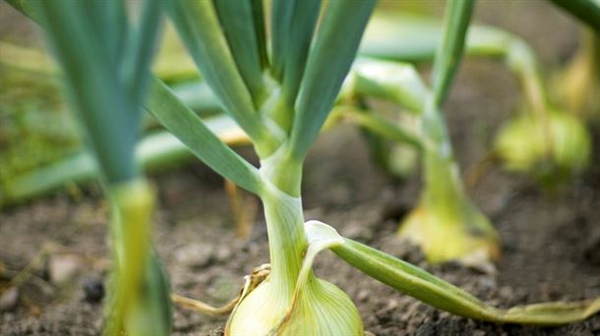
Along the camera's viewing axis, the long green leaf at (200, 138) is 70.8 cm out.
The range from the camera to the onion neck at (284, 220) is 73.1 cm.
Seen from the camera, the base of onion plant at (545, 145) lies at a depth of 106.7 cm.
In this image, the depth of the spot at pixel (1, 194) is roughly 106.8 cm.
The spot at pixel (85, 201) lies at roughly 108.6 cm from the camera.
Judging by eye, the spot at pixel (113, 14) is 62.6 cm from the camera.
From the lens, the spot at pixel (484, 270) is about 89.2 cm away.
Measured in 3D, the distance from the onion neck at (284, 220) to the long green leaf at (200, 138) is 6.8 cm.
